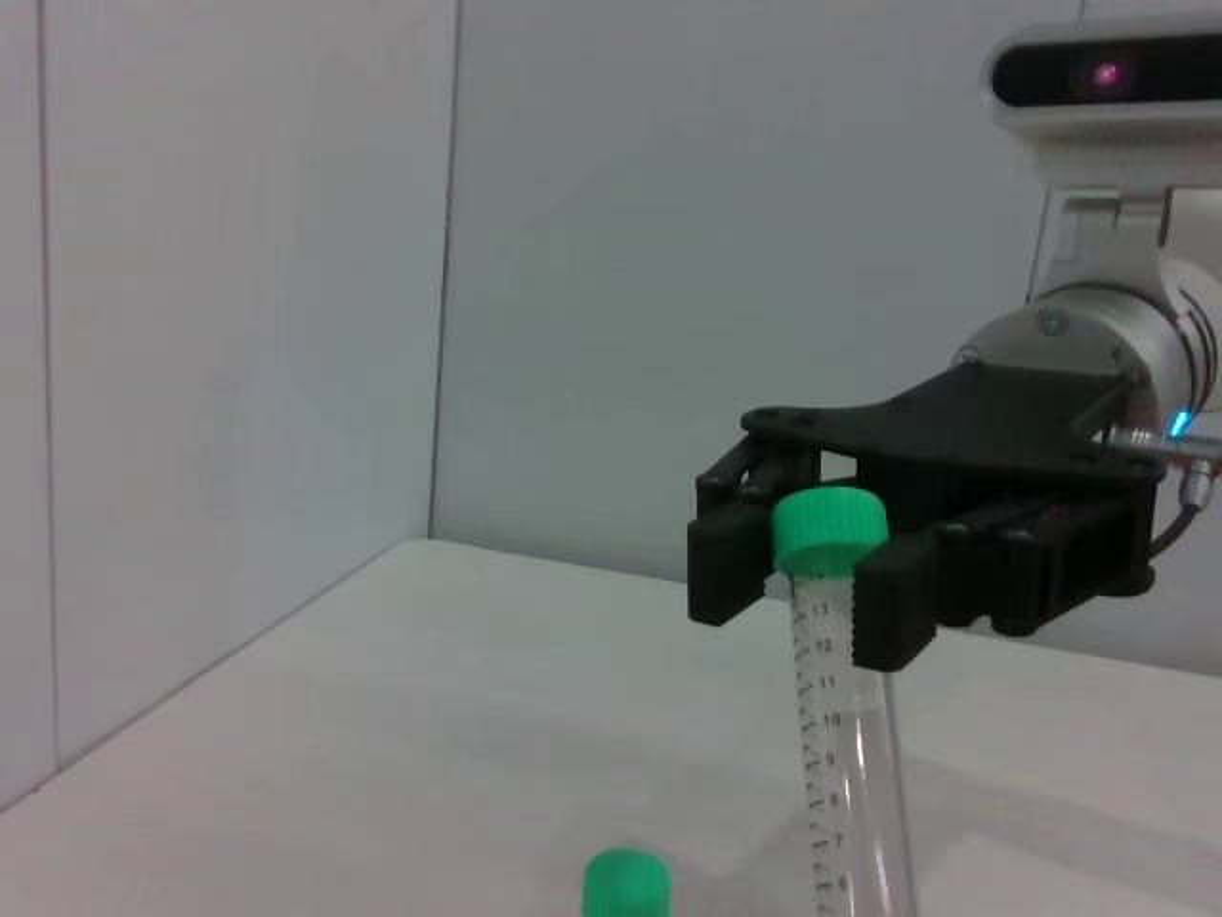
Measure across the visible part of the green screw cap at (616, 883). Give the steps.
Actual size ≈ 2.0 cm
Edge pixels: (585, 883), (669, 883)
Size in the image = 669 − 585 = 84 px
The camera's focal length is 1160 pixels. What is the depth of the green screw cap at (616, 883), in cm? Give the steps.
Distance from the camera = focal length × actual size ÷ size in the image = 1160 × 2.0 ÷ 84 = 27.6 cm
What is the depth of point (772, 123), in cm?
70.5
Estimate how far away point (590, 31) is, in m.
0.72
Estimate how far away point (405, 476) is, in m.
0.78
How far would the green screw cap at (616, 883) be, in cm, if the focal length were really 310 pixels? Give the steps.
Distance from the camera = focal length × actual size ÷ size in the image = 310 × 2.0 ÷ 84 = 7.4 cm
